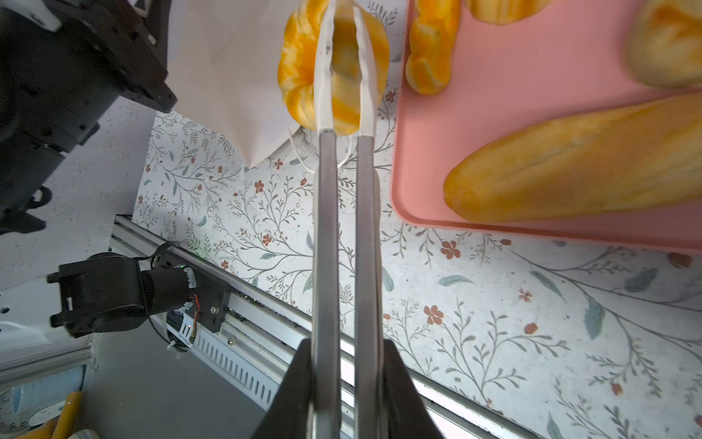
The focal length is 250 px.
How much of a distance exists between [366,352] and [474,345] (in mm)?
208

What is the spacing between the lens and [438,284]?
247 mm

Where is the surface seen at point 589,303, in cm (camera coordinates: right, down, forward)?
(19.3, 6.7, 19.6)

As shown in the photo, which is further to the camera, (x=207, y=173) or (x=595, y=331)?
(x=207, y=173)

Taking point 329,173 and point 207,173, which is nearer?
point 329,173

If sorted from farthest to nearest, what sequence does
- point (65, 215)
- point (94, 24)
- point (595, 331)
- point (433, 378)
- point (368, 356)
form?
1. point (65, 215)
2. point (433, 378)
3. point (595, 331)
4. point (94, 24)
5. point (368, 356)

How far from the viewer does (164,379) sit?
42.3 centimetres

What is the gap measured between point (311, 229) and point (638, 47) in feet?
1.052

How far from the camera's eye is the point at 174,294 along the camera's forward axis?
1.210 ft

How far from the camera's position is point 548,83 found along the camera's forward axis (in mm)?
220

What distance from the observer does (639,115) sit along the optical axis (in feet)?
0.519

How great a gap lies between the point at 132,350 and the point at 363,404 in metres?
0.628

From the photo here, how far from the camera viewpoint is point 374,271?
0.252ft

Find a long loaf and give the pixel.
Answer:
[569,159]

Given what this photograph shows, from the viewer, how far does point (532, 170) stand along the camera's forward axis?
18.1cm

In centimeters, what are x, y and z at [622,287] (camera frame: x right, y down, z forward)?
(21.1, 5.3, 18.9)

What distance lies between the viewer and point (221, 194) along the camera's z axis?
16.05 inches

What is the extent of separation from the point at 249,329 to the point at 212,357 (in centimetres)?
8.7
